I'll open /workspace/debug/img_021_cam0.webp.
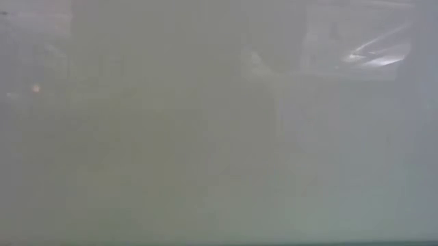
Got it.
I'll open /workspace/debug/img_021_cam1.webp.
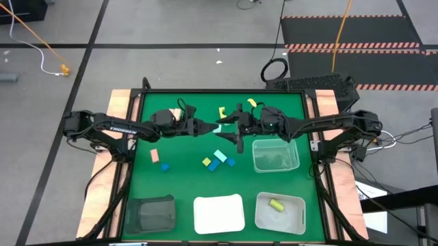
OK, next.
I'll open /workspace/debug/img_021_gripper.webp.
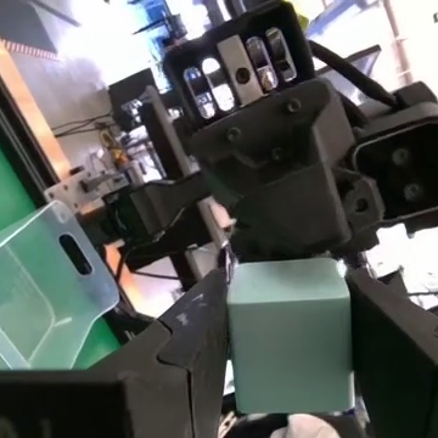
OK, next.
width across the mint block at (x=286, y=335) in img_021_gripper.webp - 2.8 cm
